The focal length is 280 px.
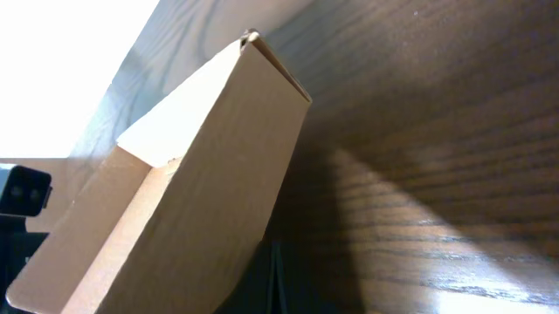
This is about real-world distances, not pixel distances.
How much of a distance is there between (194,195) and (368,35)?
0.105 m

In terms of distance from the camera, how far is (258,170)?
0.327 ft

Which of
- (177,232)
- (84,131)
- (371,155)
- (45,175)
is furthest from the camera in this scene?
(84,131)

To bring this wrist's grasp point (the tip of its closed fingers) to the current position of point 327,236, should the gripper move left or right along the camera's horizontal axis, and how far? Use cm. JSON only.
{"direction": "right", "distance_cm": 2.7}

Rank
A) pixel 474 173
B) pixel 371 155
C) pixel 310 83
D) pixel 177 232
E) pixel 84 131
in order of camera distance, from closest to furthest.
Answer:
pixel 177 232, pixel 474 173, pixel 371 155, pixel 310 83, pixel 84 131

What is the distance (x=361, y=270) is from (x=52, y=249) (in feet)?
0.698

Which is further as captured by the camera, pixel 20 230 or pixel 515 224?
pixel 20 230

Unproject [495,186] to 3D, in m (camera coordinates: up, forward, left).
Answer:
(-0.010, 0.096, -0.075)

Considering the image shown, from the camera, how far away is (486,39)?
0.319ft

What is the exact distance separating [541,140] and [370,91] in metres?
0.063

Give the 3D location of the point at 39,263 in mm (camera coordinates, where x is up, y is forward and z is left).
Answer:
(-76, 197, 166)

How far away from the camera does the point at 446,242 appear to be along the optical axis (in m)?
0.107

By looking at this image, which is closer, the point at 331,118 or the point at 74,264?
the point at 331,118

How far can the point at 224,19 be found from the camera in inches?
8.45

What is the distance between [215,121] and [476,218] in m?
0.097

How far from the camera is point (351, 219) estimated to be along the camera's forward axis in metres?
0.137

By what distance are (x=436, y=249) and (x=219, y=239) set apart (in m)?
0.084

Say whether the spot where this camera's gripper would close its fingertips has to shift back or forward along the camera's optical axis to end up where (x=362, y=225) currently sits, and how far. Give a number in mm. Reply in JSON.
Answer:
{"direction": "forward", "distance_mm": 38}

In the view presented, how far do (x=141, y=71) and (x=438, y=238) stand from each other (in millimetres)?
358

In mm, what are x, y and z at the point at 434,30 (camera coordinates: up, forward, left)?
(49, 109, -61)

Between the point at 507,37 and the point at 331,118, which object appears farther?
the point at 331,118

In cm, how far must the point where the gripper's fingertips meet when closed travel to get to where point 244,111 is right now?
5.1

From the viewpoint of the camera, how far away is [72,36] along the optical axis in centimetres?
36.2

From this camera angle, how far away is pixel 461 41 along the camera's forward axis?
0.103 metres

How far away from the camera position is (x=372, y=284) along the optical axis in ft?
0.426

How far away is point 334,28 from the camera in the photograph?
0.468ft

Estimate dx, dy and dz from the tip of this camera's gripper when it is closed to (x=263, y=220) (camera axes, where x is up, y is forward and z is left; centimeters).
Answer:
(1.2, 0.4, 0.5)
